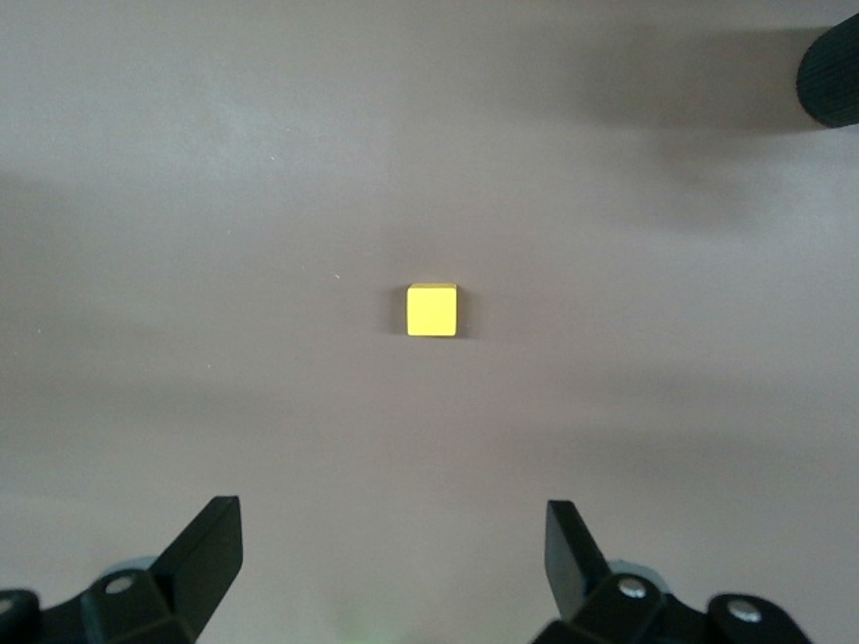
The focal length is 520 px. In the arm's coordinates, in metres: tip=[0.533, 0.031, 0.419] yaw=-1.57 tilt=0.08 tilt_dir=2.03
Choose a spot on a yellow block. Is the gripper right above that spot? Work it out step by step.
Yellow block: pixel (431, 302)
Going straight down, the gripper lands at: (444, 327)
Offset right in the picture ≈ -0.013 m
Offset up in the picture ≈ 0.026 m
Picture right, in the arm's axes = (cos(yaw), sin(yaw)) = (cos(-1.57), sin(-1.57)) = (0.001, -1.000)
Picture up, in the arm's axes = (-sin(yaw), cos(yaw)) = (1.000, 0.001)
Move = offset right × picture right + offset up × picture up = -0.013 × (0.001, -1.000) + 0.026 × (1.000, 0.001) = (0.026, 0.013) m
Target = tip + move = (0.533, 0.031) + (0.026, 0.013) = (0.559, 0.044) m
Length of the move = √(0.026² + 0.013²) = 0.029 m
Lined up (within 0.02 m)? 0.029 ≥ 0.02, so no
